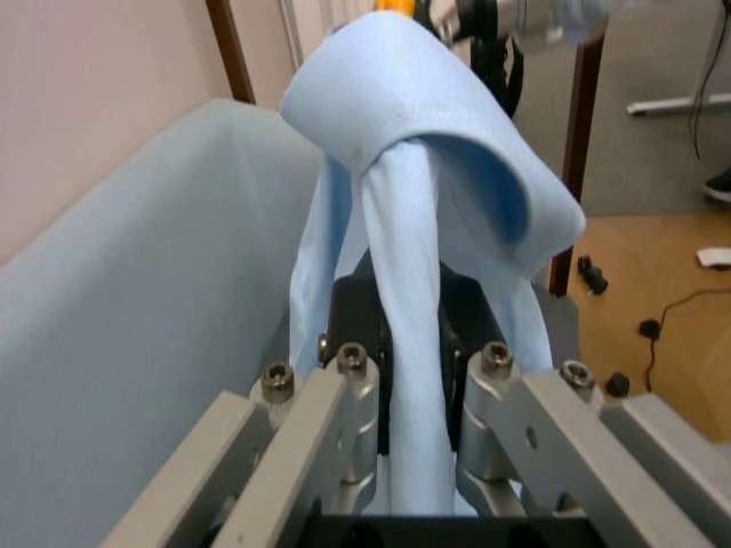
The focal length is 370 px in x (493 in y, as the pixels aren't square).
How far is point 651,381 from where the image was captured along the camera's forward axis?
0.962 m

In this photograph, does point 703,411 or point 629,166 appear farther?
point 629,166

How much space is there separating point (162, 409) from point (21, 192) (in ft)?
0.925

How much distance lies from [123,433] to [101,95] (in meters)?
0.389

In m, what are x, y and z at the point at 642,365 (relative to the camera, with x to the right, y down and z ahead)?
(0.762, 0.179, 0.993)

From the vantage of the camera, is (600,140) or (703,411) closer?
(703,411)

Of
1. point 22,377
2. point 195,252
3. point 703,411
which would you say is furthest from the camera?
point 703,411

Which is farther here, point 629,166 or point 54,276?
point 629,166

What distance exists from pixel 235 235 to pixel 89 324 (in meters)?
0.294

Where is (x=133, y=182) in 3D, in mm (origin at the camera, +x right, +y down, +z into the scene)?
(-343, -108, 552)

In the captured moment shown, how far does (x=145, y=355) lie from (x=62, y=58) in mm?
338

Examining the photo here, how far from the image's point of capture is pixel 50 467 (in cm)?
41.5

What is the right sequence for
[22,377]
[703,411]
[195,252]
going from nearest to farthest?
[22,377], [195,252], [703,411]

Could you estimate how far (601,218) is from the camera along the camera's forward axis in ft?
4.505

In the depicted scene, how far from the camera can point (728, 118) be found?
159.4cm

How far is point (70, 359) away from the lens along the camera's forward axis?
0.438 m

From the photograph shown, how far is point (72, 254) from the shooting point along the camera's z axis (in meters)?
0.460

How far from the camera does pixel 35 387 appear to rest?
15.90 inches

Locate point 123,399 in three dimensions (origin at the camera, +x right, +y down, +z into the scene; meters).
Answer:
(-0.323, 0.124, 0.500)

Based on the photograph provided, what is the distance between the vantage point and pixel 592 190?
148.9 centimetres

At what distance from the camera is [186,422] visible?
0.599m

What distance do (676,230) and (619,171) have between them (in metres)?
0.324

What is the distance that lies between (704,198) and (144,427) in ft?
5.908
